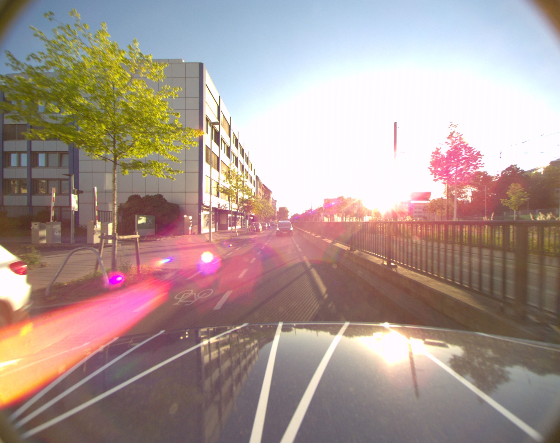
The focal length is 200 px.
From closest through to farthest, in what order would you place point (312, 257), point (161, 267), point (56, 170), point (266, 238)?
1. point (161, 267)
2. point (312, 257)
3. point (266, 238)
4. point (56, 170)

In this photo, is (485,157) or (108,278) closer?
(108,278)

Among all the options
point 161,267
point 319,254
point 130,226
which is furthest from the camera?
point 130,226

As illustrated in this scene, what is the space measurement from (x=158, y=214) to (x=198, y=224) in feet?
13.5

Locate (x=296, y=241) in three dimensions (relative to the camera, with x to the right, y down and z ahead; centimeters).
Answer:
(120, 142, 1560)

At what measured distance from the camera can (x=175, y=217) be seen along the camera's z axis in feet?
60.4

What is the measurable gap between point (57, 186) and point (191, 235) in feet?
67.7

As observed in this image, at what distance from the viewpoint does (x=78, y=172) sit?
68.2ft

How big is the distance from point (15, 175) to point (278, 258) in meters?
36.5

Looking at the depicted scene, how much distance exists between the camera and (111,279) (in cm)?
458

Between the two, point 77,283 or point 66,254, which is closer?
point 77,283

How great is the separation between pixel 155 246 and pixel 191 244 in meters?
2.08

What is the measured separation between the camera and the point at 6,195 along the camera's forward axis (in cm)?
2422

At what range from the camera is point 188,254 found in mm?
9652

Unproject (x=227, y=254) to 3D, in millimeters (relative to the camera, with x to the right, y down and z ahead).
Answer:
(-2923, 1651, 10681)

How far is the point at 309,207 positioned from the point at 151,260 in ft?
213

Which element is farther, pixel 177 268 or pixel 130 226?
pixel 130 226

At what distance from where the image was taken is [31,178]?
23.9 m

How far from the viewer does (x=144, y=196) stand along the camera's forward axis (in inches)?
813

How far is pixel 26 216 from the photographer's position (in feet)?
74.6

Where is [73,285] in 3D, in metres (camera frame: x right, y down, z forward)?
(-5.15, 1.53, 4.89)

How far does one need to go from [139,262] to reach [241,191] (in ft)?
31.5

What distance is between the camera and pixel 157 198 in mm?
17672
